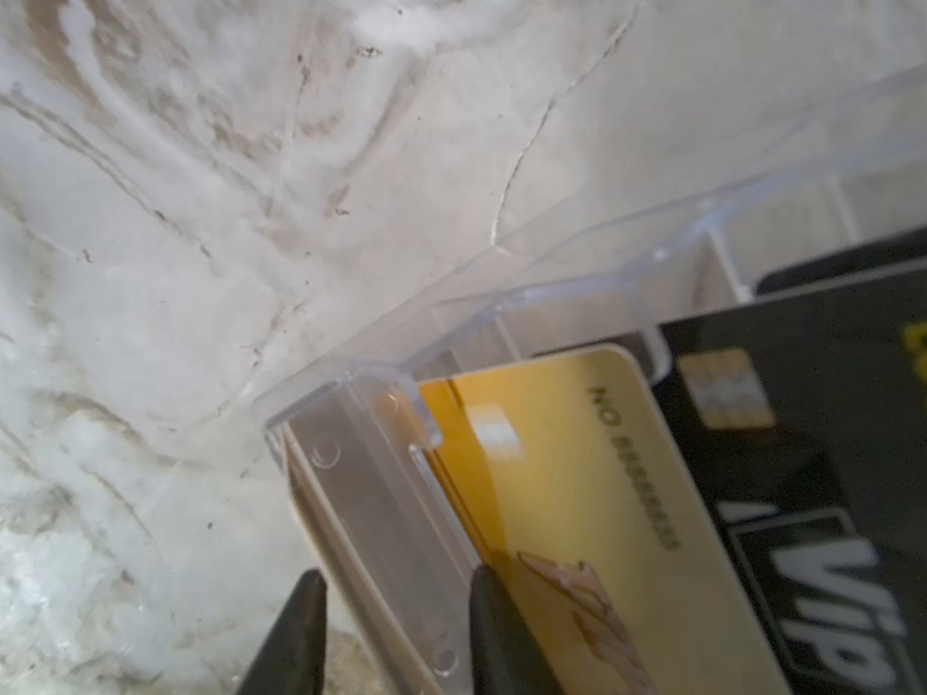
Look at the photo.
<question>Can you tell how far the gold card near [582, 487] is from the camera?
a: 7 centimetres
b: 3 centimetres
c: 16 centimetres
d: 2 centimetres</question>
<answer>a</answer>
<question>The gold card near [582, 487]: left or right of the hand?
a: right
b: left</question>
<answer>a</answer>
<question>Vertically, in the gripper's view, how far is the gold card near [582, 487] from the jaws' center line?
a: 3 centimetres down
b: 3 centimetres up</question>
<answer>b</answer>
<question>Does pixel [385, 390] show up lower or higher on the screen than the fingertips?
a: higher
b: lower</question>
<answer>a</answer>
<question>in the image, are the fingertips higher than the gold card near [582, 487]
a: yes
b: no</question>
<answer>b</answer>
